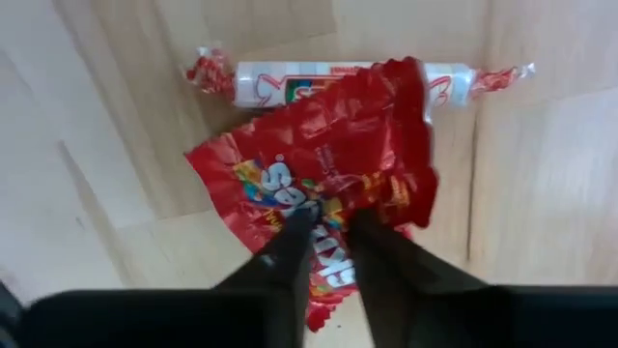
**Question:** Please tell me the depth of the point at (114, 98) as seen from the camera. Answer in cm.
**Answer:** 7.5cm.

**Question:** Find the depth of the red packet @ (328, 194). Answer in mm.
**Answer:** 85mm.

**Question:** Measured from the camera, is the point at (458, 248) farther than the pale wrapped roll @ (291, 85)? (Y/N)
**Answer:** Y.

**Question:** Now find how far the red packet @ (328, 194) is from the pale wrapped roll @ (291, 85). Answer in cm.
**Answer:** 3.0cm.

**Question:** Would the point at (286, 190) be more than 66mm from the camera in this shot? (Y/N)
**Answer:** Y.

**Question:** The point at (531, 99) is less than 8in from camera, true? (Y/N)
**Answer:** Y.

